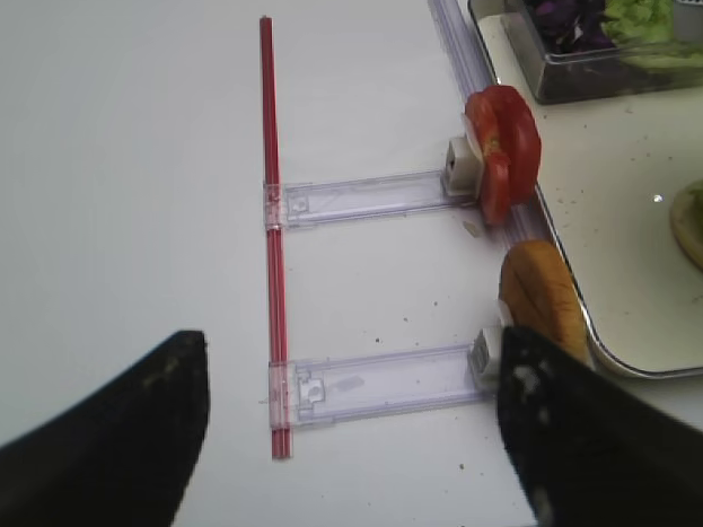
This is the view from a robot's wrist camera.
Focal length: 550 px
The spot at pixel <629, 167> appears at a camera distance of 395 mm.
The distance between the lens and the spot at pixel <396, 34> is 489 mm.
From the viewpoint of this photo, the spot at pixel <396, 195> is 397 mm away.
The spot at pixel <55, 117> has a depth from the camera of 444 mm.
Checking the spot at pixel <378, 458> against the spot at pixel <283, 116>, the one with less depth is the spot at pixel <378, 458>.
